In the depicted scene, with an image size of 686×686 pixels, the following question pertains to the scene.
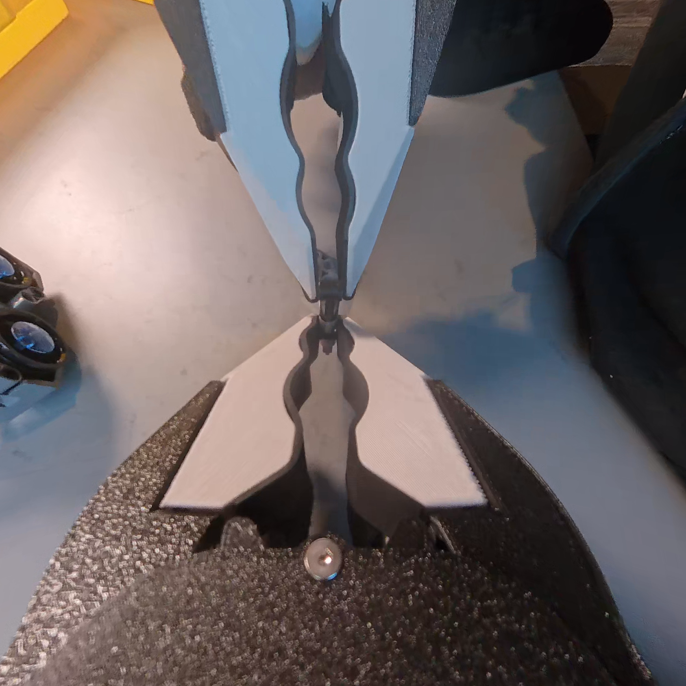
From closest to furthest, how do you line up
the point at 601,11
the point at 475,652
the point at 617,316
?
the point at 475,652 < the point at 617,316 < the point at 601,11

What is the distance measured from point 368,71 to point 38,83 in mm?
258

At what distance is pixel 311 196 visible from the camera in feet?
0.659

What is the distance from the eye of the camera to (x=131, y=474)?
6.7cm

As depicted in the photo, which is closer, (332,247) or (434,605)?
(434,605)

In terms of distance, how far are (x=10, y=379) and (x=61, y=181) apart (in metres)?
0.141

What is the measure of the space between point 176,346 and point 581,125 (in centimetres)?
30.3

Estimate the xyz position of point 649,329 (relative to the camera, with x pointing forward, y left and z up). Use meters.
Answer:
(0.147, -0.132, 0.005)

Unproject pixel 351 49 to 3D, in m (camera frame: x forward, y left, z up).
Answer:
(0.105, -0.002, 0.091)

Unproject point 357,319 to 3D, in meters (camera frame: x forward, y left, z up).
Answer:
(0.174, -0.007, 0.012)

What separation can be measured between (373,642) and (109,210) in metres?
0.234

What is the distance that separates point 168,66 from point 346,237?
0.229 m

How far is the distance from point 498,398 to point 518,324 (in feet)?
0.144

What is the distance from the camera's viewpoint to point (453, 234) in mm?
197

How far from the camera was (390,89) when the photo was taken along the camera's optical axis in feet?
0.362

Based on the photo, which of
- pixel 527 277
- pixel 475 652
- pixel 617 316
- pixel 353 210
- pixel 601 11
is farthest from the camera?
pixel 601 11

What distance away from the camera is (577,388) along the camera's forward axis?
0.168 m

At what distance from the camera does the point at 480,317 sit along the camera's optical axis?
0.179 m

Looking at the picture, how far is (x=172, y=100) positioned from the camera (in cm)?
22.3

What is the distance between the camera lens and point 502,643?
0.142ft

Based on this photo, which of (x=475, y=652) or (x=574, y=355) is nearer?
(x=475, y=652)

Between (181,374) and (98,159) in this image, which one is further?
(98,159)

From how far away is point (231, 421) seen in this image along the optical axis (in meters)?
0.081
